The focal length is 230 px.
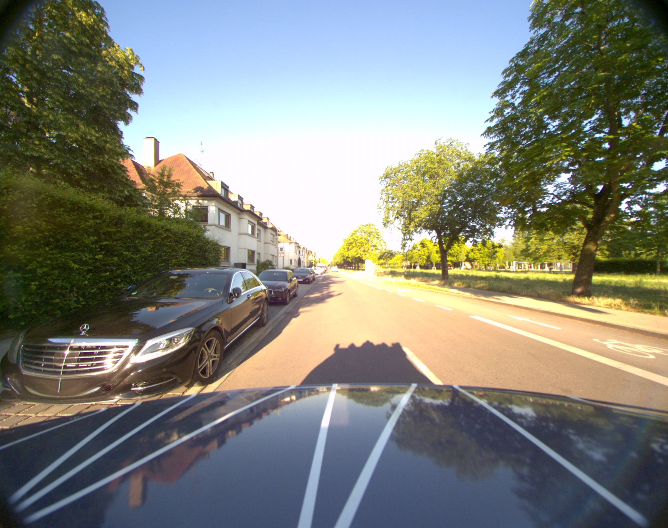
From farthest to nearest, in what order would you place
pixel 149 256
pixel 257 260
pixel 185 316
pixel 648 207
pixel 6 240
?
1. pixel 257 260
2. pixel 648 207
3. pixel 149 256
4. pixel 6 240
5. pixel 185 316

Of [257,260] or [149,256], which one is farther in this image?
[257,260]

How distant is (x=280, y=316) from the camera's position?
26.7 feet

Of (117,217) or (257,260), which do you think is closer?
(117,217)

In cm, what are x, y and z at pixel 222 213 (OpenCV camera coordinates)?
(-963, -456, 2004)

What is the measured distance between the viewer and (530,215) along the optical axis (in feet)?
29.1

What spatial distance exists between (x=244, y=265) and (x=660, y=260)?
4827 cm

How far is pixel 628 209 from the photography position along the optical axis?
9.00 meters

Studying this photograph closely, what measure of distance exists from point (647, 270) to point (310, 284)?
42176 mm

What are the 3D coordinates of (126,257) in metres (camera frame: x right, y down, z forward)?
(-5.97, -0.27, 6.72)

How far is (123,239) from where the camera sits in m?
6.35

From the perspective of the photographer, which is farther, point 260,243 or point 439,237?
point 260,243

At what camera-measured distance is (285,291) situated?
31.4ft

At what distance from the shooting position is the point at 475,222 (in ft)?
53.2

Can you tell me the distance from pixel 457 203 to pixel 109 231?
18842 mm

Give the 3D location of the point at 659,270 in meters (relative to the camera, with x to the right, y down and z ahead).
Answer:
(39.16, 0.47, 28.29)

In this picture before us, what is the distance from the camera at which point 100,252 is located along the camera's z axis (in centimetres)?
591

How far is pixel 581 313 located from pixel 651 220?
226 inches

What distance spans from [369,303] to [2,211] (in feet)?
32.5

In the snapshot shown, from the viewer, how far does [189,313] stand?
11.3 ft

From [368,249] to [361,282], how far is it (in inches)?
1352

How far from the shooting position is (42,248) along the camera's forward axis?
15.3 ft

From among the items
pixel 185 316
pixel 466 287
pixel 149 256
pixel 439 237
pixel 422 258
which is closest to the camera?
pixel 185 316
